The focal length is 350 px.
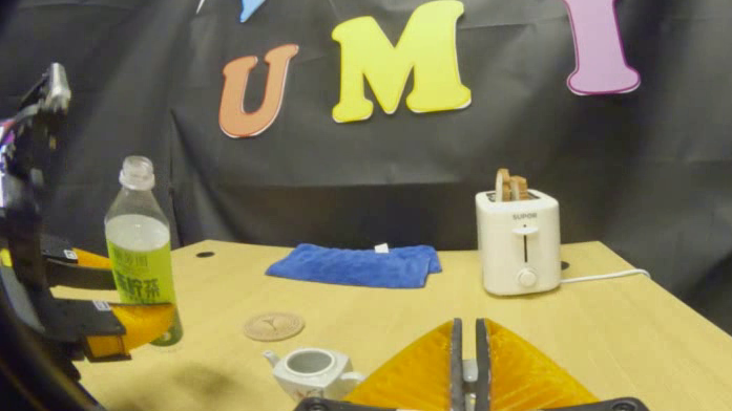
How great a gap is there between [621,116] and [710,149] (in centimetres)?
23.1

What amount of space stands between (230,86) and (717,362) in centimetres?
141.8

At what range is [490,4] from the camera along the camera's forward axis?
65.9 cm

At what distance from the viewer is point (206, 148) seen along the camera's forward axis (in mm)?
1170

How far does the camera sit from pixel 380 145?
0.845m

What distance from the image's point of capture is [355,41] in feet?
2.802

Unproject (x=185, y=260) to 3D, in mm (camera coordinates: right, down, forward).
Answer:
(-564, 182, 928)

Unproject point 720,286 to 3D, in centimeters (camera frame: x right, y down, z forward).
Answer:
(79.1, 23.5, 45.6)

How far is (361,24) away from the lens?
84.2 centimetres

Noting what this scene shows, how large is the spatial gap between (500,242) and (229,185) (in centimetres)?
93.4

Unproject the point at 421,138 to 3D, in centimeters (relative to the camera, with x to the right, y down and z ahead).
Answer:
(12.7, -17.9, 79.1)

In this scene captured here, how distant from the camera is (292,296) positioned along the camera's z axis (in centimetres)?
61.5

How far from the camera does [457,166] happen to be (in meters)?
0.758

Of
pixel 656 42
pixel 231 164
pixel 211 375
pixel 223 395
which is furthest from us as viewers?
pixel 231 164

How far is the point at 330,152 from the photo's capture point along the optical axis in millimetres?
913

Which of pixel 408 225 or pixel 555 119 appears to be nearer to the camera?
pixel 555 119

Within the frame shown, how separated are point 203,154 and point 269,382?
1.075 m

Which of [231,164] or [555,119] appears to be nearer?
[555,119]

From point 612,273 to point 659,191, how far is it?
26.0 centimetres

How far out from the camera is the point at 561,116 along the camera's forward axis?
624mm

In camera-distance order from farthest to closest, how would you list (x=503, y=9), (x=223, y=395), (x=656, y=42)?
(x=503, y=9), (x=656, y=42), (x=223, y=395)

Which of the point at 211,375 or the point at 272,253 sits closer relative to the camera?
the point at 211,375

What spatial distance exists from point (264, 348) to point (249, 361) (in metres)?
0.036
